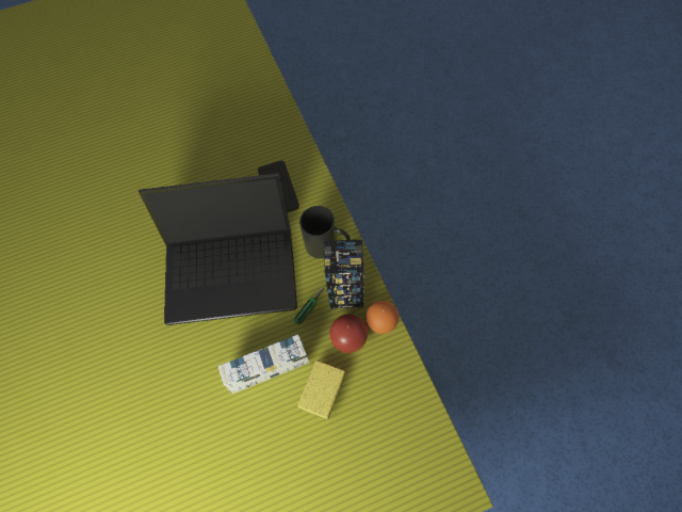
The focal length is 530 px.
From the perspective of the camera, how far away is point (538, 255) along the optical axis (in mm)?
2018

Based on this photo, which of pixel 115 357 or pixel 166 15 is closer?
pixel 115 357

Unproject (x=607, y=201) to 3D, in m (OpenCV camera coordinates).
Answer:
(1.057, -0.217, 2.107)

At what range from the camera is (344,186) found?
2184 millimetres

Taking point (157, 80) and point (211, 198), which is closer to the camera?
point (211, 198)

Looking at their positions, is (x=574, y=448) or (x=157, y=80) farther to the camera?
(x=574, y=448)

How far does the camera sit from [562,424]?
1754 millimetres

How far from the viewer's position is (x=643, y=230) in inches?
80.50

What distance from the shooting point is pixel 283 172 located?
1.356 metres

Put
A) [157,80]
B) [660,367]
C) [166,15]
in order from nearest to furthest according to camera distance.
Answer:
[157,80] < [166,15] < [660,367]

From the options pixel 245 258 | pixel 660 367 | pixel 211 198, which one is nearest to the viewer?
pixel 211 198

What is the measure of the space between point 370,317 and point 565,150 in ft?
4.932

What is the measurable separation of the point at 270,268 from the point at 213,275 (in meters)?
0.132

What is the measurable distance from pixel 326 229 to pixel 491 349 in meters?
0.907

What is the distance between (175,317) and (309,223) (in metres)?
0.370

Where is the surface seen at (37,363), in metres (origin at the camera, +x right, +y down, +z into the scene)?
(-0.669, 0.236, 1.173)

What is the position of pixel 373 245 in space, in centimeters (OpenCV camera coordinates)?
(12.6, -3.9, 206.2)

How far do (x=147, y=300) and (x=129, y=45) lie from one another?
0.830 metres

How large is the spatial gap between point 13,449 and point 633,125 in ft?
7.996

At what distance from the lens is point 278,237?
1270 millimetres

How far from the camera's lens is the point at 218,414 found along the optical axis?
43.73 inches

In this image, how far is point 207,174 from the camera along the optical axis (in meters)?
1.372

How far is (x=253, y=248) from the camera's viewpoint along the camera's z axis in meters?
1.262
